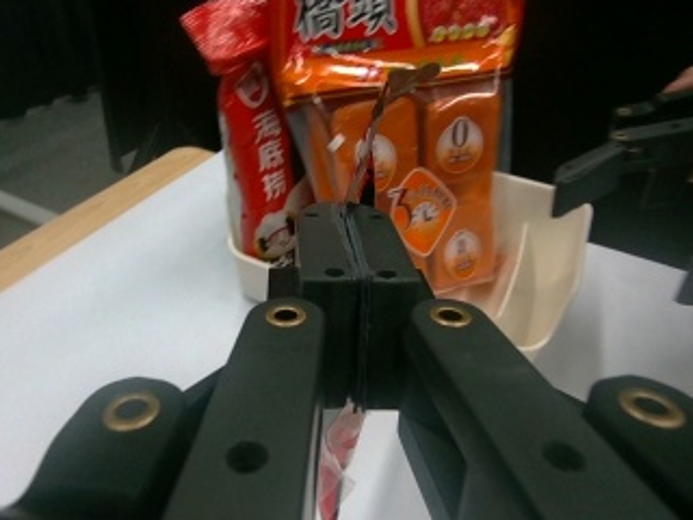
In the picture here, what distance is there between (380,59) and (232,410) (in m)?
0.275

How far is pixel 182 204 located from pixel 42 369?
8.40 inches

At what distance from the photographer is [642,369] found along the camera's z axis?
35.2 cm

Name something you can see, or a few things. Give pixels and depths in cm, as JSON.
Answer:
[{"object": "red packet", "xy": [252, 161], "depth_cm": 29.1}, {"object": "white bin", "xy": [544, 269], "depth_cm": 35.3}]

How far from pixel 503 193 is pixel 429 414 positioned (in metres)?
0.324

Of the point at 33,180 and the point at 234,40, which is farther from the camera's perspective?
the point at 33,180

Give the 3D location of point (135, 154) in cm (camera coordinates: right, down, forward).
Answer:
(-67.1, -33.4, 144.1)

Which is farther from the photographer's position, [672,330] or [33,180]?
[33,180]

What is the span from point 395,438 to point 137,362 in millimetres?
176

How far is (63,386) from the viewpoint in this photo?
0.288 metres

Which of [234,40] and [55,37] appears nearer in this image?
[234,40]

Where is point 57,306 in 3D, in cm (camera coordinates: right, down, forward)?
(-21.9, 3.5, 33.8)

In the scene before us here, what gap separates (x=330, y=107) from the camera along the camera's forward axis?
0.279 meters

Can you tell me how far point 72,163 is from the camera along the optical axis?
175.2cm

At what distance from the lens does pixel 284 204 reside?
321 mm

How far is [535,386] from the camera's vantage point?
0.063m

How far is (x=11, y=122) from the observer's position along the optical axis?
6.498 ft

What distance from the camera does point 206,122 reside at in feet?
4.420
